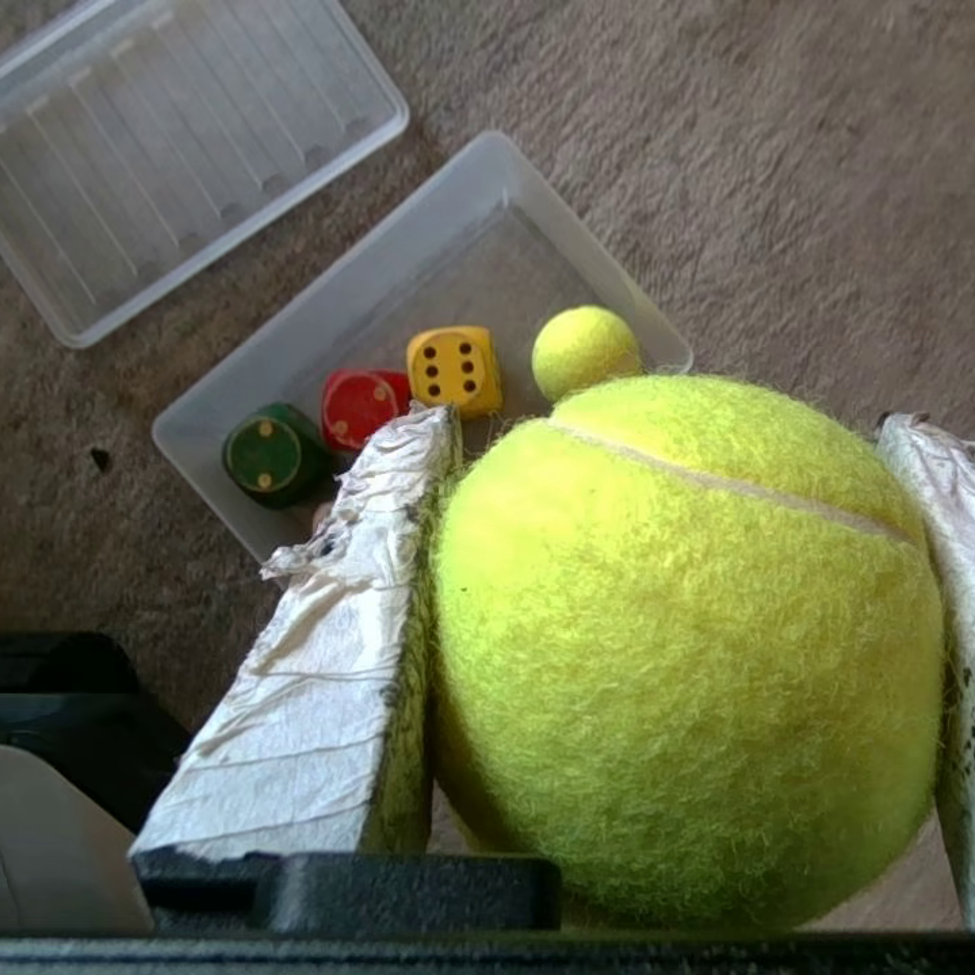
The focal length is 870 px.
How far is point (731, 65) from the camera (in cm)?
56.7
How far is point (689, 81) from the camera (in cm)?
56.7
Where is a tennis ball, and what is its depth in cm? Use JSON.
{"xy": [582, 350], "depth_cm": 50.2}
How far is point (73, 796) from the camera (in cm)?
32.4
